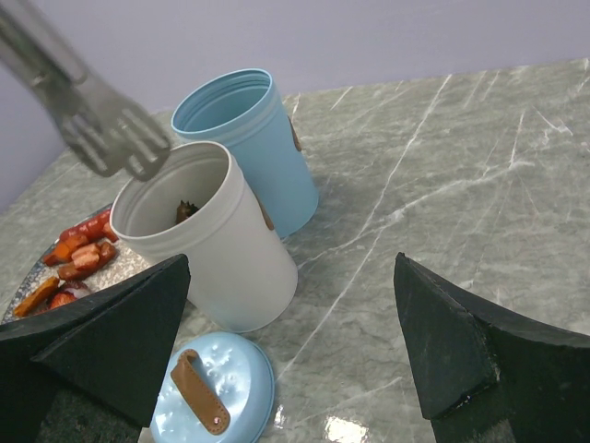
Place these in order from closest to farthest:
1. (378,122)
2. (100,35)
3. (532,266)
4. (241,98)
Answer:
1. (532,266)
2. (241,98)
3. (378,122)
4. (100,35)

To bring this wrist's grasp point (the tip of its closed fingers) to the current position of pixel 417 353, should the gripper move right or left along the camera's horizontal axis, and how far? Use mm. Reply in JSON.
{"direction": "right", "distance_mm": 43}

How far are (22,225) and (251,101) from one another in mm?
512

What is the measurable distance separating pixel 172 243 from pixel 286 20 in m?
0.437

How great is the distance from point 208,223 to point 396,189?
237mm

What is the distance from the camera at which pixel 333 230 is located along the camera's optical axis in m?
0.403

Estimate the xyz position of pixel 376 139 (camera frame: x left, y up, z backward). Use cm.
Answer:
(-9.9, 10.5, -48.0)

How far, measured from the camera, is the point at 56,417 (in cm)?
7.2

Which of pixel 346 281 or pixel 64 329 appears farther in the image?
pixel 346 281

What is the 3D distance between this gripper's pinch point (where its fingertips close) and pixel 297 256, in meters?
0.246

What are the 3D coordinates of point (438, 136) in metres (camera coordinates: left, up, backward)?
(-0.170, 0.103, -0.449)

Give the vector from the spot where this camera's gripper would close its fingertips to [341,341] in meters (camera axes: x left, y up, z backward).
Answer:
(-0.040, -0.088, -0.167)

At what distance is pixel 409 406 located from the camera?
10.55 inches

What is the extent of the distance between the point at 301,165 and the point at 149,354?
1.011ft

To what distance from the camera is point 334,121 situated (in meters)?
0.538

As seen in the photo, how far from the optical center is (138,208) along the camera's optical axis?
0.314 m

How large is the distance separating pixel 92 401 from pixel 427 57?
569 millimetres

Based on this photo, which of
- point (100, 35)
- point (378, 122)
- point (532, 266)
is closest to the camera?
point (532, 266)

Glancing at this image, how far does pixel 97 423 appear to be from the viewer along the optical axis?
85 millimetres

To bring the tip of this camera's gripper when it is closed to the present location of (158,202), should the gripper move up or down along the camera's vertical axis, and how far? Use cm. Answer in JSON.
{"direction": "up", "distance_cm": 3.4}

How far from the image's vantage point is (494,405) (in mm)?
70

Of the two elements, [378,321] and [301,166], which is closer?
[378,321]

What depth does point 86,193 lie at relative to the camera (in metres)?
0.633

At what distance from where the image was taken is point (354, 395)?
0.285m

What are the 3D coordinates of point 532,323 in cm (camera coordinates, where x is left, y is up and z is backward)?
(-5.2, -2.3, -8.1)

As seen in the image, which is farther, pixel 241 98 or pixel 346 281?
pixel 241 98

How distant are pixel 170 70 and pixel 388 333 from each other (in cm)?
62.6
